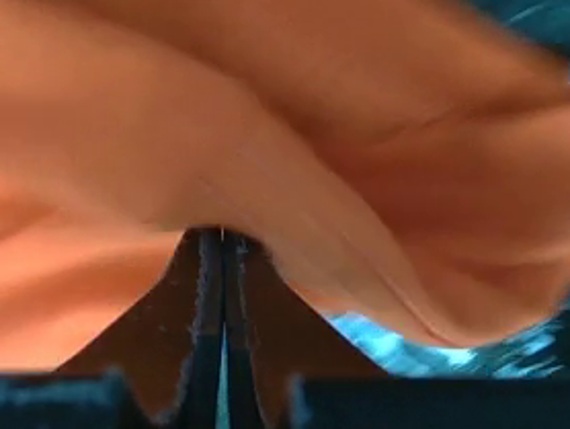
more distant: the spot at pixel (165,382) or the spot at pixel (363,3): The spot at pixel (363,3).
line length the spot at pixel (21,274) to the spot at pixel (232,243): 5.2 centimetres.
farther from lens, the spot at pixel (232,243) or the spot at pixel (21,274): The spot at pixel (21,274).
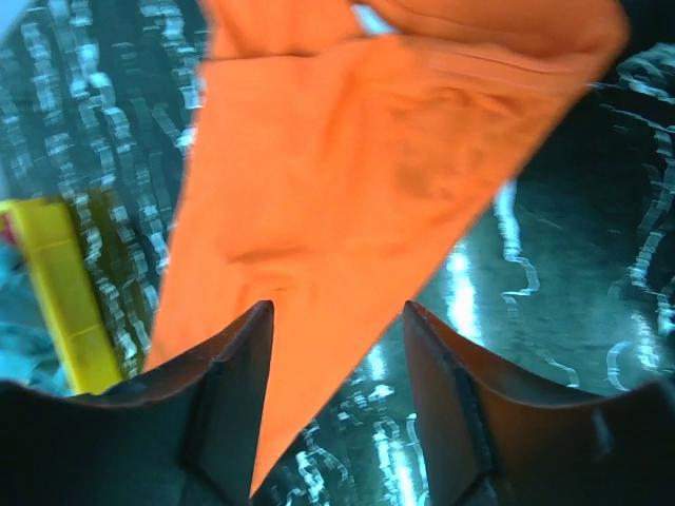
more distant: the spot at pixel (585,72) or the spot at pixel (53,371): The spot at pixel (53,371).
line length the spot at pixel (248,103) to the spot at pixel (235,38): 4.3 centimetres.
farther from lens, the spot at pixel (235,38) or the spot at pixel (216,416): The spot at pixel (235,38).
